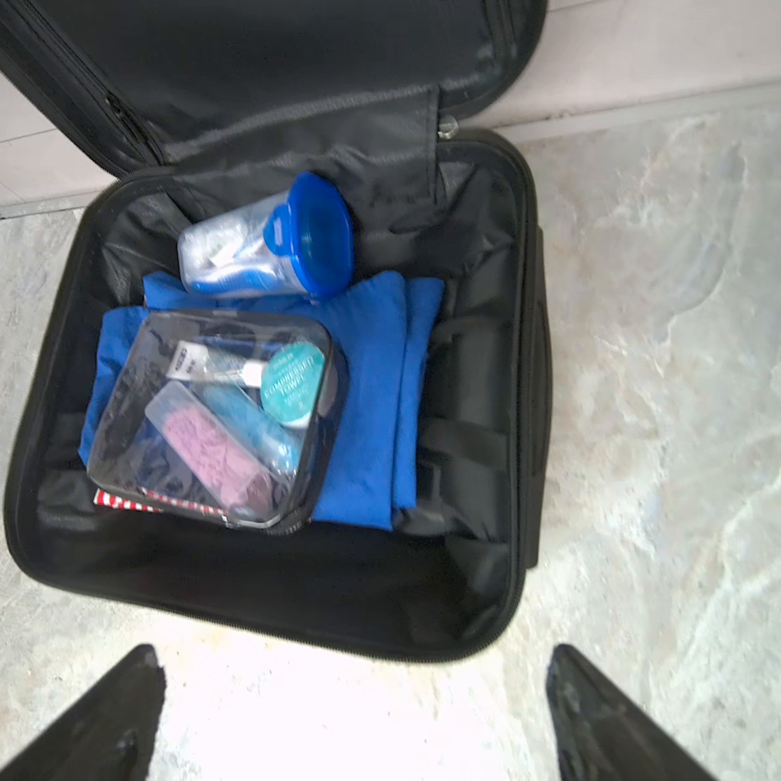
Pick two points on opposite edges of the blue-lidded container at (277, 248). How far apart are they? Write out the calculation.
Physical span ≈ 15.8 cm
Opposite edges: (180, 235), (352, 235)
Apparent span = 352 - 180 = 172 px
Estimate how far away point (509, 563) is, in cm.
24.5
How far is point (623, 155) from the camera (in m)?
0.38
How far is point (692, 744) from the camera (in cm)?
27.5
